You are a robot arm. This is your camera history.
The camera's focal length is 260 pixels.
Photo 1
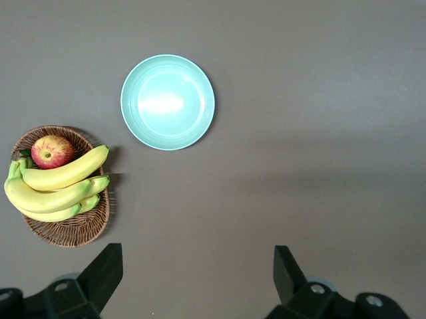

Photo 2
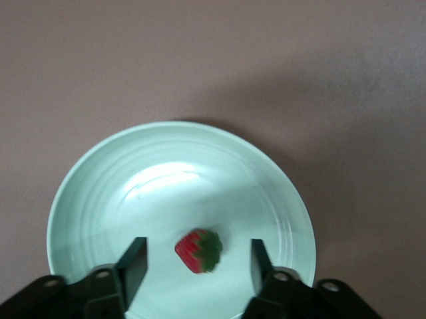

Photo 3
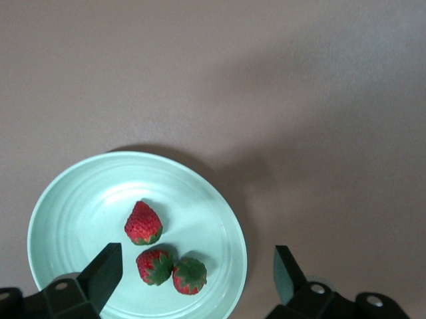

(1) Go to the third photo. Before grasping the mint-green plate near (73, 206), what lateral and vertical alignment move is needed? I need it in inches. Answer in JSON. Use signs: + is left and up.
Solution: {"left_in": 4.8, "up_in": 0.6}
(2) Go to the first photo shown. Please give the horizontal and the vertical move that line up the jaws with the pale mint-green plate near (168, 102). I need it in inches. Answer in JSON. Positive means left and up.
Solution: {"left_in": 3.6, "up_in": 6.2}
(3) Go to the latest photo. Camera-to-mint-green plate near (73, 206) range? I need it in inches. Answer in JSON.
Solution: {"estimate_in": 9.4}
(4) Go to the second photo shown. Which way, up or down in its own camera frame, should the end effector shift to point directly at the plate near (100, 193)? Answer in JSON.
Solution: {"estimate": "up"}
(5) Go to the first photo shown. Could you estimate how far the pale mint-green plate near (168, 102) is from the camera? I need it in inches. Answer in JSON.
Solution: {"estimate_in": 22.0}
